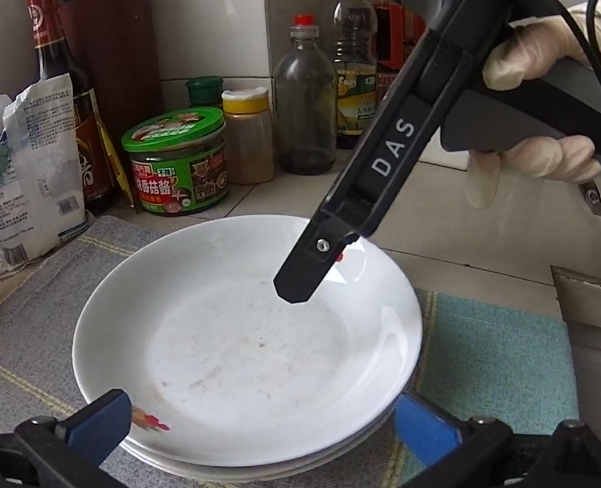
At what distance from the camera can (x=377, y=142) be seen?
14.0cm

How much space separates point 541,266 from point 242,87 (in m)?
0.356

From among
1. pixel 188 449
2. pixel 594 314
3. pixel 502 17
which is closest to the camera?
pixel 502 17

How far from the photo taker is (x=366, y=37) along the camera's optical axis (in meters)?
0.457

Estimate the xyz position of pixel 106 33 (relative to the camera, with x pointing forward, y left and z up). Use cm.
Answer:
(36.0, 19.1, 22.4)

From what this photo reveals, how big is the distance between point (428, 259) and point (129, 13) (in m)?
0.383

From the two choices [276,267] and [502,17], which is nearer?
[502,17]

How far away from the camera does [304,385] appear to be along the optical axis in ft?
0.676

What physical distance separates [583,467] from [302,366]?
16.2 centimetres

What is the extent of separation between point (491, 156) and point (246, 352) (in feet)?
0.533

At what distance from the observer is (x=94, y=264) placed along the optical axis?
31.8 centimetres

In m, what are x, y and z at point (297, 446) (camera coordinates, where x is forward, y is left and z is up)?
(0.167, 0.000, -0.087)

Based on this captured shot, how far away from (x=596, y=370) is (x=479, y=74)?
0.319m

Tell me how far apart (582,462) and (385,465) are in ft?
0.406

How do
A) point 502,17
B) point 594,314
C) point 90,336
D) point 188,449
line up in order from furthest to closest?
point 594,314, point 90,336, point 188,449, point 502,17

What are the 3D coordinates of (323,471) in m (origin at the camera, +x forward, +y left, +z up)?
(0.173, -0.012, -0.104)

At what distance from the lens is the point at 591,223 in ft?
1.280

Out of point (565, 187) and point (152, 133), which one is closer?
point (152, 133)

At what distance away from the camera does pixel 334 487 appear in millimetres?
167

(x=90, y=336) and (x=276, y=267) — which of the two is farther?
(x=276, y=267)

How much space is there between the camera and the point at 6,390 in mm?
206

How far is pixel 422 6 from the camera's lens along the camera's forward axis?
0.549ft

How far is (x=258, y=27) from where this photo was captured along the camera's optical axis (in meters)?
0.405
